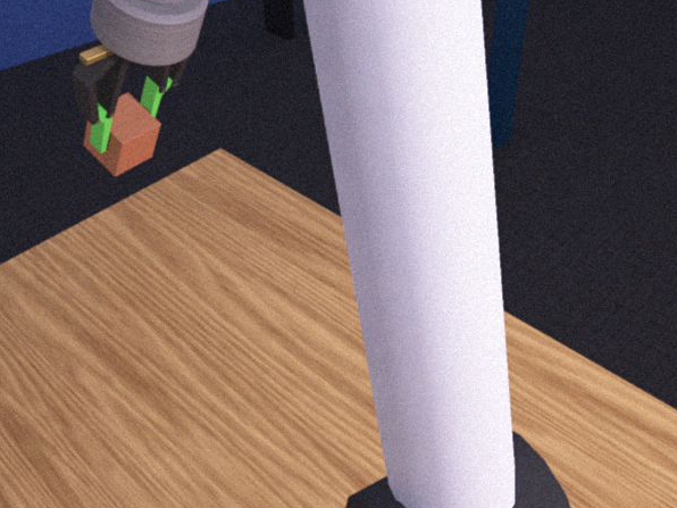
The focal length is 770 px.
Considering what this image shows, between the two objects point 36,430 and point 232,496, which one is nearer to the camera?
point 232,496

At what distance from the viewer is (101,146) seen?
0.660m

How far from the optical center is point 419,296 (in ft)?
0.849

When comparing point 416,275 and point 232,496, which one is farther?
point 232,496

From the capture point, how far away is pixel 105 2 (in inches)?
21.45

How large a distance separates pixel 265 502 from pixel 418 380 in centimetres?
29.0

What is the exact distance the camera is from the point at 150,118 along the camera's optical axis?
68.1cm

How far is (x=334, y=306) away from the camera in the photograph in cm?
67.1

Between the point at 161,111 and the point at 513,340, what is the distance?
2.038 meters

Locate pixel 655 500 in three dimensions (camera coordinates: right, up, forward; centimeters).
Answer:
(21.0, -16.3, 52.1)

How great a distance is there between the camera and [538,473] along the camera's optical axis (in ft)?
1.086

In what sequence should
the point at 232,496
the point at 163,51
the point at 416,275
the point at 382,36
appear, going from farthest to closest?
the point at 163,51
the point at 232,496
the point at 416,275
the point at 382,36

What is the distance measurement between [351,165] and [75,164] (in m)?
2.168

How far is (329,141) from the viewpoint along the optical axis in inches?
10.11

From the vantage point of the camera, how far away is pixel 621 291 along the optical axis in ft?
5.794

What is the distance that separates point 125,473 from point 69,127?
6.801 feet

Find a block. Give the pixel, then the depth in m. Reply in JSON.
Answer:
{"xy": [126, 136], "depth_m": 0.659}

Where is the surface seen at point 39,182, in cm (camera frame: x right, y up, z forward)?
(-86.3, 20.7, 218.7)
